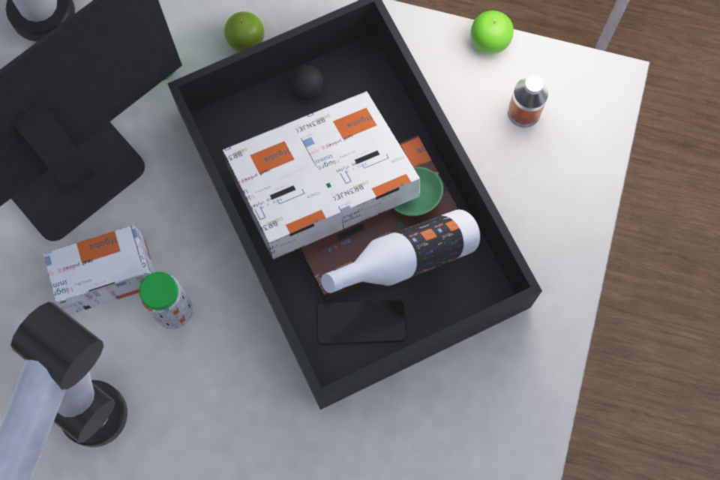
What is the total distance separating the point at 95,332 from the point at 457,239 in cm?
63.7

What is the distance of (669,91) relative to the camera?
2.772 m

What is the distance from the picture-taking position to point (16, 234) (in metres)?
1.853

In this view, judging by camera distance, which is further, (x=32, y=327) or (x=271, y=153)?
(x=271, y=153)

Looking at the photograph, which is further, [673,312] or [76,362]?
[673,312]

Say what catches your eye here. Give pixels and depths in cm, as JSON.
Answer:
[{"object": "monitor", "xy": [79, 111], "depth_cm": 172.5}]

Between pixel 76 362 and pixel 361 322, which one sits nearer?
pixel 76 362

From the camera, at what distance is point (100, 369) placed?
1.784 m

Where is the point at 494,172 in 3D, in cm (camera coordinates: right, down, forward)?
(24.0, -12.1, 188.5)

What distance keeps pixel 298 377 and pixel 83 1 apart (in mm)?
823

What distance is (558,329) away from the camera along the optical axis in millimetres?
1803

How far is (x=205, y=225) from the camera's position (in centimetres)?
185.7

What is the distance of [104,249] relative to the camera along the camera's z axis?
174.7 centimetres

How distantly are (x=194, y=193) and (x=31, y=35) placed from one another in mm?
426

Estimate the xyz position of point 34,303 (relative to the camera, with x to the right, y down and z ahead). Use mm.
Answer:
(-559, 109, 1817)

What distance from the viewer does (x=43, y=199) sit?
73.25 inches

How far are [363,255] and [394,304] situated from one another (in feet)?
0.695

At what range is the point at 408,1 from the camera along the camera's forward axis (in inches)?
112.15
